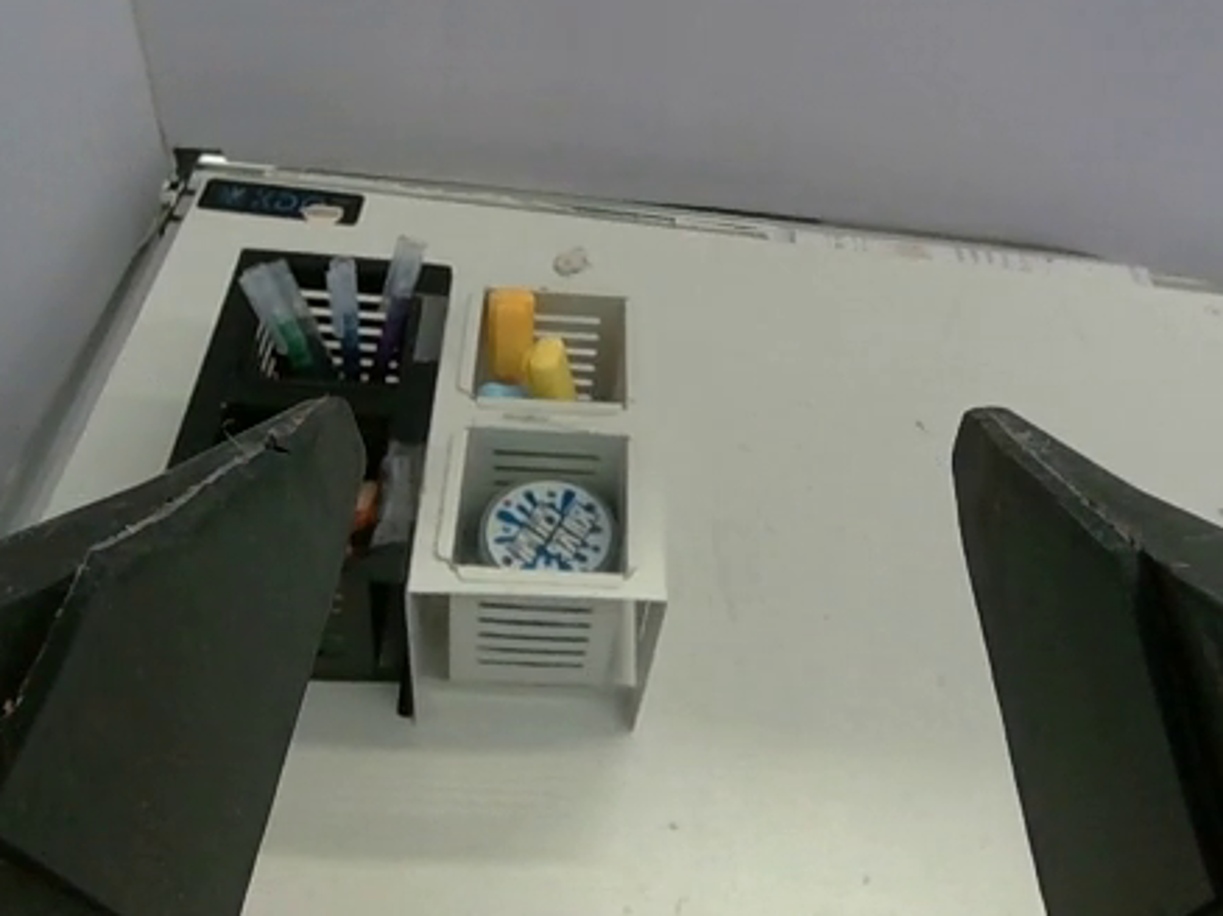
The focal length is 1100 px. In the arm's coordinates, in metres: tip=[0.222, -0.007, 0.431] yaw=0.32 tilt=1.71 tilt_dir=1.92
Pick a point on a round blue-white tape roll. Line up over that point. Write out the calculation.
Round blue-white tape roll: at (551, 523)
Going straight down, the gripper lands: below the image
Offset right in the image ≈ -0.004 m
Offset up in the image ≈ 0.213 m
Image right, in the arm's axes = (cos(yaw), sin(yaw)) = (cos(0.32), sin(0.32)) = (0.949, 0.315)
Image up, in the arm's axes = (-sin(yaw), cos(yaw)) = (-0.315, 0.949)
Move = offset right * image right + offset up * image up = -0.004 * (0.949, 0.315) + 0.213 * (-0.315, 0.949) = (-0.071, 0.201) m
Target = tip + move = (0.222, -0.007) + (-0.071, 0.201) = (0.151, 0.194) m
Distance to move = sqrt((-0.071)^2 + 0.201^2) = 0.213 m
Lined up before moving (within 0.02 m)? 0.213 >= 0.02, so no
